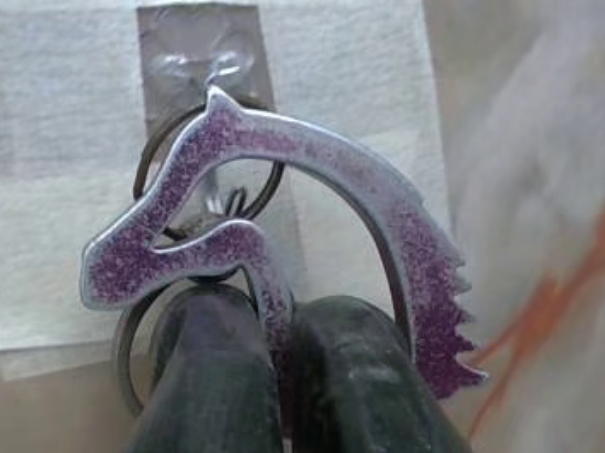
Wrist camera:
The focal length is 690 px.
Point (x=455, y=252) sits 111 mm from the camera.
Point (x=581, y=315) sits 164 mm from the camera.
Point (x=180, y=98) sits 116 mm from the camera.
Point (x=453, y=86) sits 140 mm from the camera.
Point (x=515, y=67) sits 146 mm from the camera.
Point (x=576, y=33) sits 151 mm from the camera.
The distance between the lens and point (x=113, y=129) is 112 mm.
